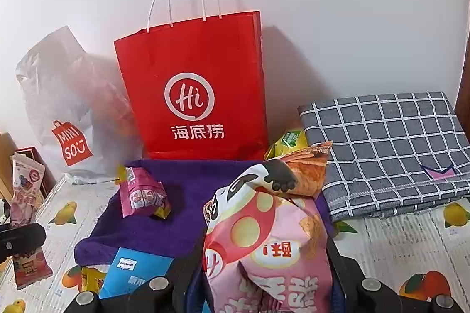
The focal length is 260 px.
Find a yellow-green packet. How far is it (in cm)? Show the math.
Pixel: (289, 141)
Endpoints: (269, 148), (306, 136)
Span in the image = sqrt((306 - 269)**2 + (148 - 136)**2) = 39 px
Actual span ~ 7.0 cm
Depth = focal length * actual span / span in the image = 260 * 7.0 / 39 = 46.7 cm
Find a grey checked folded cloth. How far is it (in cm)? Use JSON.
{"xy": [389, 145], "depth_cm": 42.2}
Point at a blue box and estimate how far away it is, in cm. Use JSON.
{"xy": [135, 272], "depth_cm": 24.5}
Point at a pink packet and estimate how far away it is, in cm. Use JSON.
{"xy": [142, 193], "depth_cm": 34.6}
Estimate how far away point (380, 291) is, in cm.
6.9
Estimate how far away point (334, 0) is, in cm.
38.0
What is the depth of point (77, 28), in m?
0.393
